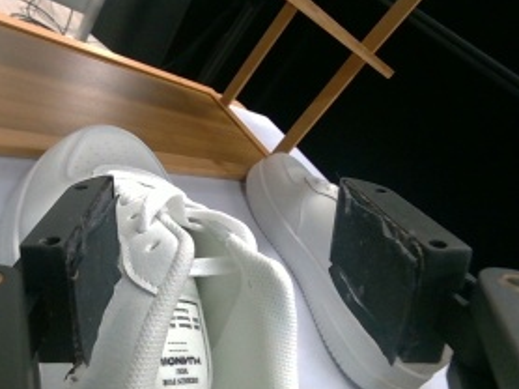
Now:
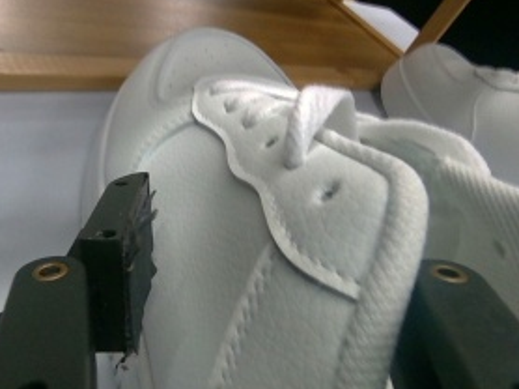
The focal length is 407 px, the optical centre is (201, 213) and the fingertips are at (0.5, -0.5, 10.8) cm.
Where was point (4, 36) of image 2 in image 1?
out of view
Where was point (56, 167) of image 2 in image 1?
out of view
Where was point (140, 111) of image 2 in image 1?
[52, 183]
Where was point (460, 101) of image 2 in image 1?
[294, 199]
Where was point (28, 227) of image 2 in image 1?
out of view
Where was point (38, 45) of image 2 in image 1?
out of view
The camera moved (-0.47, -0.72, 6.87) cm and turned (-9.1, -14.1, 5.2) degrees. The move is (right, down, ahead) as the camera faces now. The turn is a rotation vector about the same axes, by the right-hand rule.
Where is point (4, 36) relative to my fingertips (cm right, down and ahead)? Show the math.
In image 1: out of view, so can't triangulate
Depth ≈ 22.6 cm
Right of the camera ≈ -11.1 cm
Down from the camera ≈ -9.9 cm
From the fingertips = (right, down, depth) - fingertips = (-11.1, -9.9, 22.6) - (0.5, -0.5, 10.8) = (-11.6, -9.4, 11.8) cm
Between the fingers? no
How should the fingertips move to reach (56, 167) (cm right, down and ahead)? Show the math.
In image 1: out of view, so can't triangulate
Depth ≈ 18.3 cm
Right of the camera = (x - centre x) * depth / focal length = (56 - 201) * 18.3 / 407 = -6.5 cm
Down from the camera = (y - centre y) * depth / focal length = (167 - 213) * 18.3 / 407 = -2.1 cm
From the fingertips = (right, down, depth) - fingertips = (-6.5, -2.1, 18.3) - (0.5, -0.5, 10.8) = (-7.0, -1.6, 7.5) cm
Between the fingers? no
